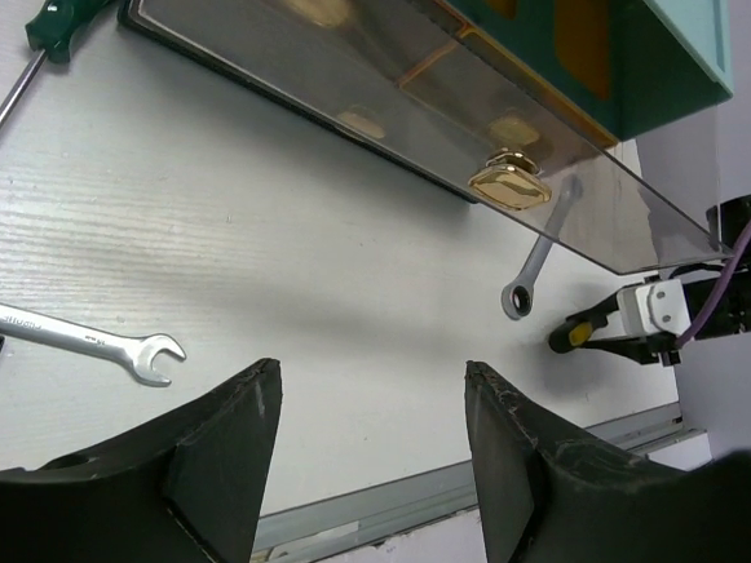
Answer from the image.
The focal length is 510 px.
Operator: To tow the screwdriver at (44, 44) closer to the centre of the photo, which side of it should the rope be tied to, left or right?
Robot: Right.
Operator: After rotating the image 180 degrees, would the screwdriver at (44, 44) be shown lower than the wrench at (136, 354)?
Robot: Yes.
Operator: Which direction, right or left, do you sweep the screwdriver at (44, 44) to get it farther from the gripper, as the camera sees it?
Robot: Left.
